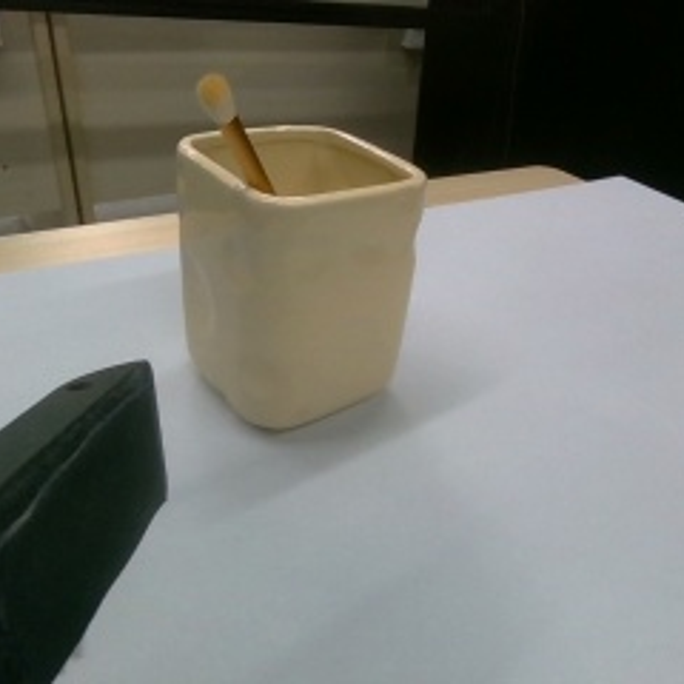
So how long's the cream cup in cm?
13.6
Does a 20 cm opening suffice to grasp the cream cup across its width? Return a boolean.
True
